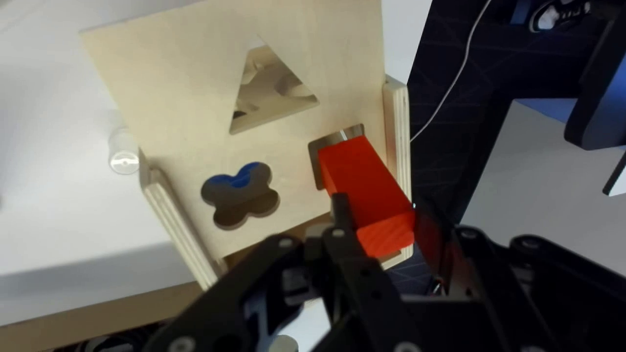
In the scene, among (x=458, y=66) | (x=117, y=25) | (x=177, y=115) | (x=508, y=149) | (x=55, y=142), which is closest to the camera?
(x=117, y=25)

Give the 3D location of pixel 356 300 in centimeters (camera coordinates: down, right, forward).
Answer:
(3.0, 1.0, 8.6)

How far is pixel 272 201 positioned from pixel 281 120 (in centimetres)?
5.8

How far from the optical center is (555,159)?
50.79 inches

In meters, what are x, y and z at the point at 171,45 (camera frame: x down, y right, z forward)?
(-0.052, -0.057, 0.142)

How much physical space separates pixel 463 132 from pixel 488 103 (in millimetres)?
149

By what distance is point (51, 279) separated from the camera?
342 mm

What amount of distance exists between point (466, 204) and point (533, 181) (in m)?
0.38

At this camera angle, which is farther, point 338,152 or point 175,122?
point 338,152

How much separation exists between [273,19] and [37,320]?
1.307ft

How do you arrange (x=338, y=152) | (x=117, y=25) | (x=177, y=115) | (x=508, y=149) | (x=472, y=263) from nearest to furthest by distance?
1. (x=472, y=263)
2. (x=117, y=25)
3. (x=177, y=115)
4. (x=338, y=152)
5. (x=508, y=149)

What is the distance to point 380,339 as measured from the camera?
72 millimetres

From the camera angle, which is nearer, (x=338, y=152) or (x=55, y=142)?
(x=338, y=152)

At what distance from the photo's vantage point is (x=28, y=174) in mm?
280

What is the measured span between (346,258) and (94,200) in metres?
0.29

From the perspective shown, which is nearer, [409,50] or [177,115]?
[177,115]

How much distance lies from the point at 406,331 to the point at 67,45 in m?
0.28

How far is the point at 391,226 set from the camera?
16.3 centimetres

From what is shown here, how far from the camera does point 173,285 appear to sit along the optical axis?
408mm

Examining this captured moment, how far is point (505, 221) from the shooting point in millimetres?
1563

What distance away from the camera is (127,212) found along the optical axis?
0.33m

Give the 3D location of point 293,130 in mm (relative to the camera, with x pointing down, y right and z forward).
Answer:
(-25, -12, 188)

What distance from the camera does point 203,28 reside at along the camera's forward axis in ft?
0.47
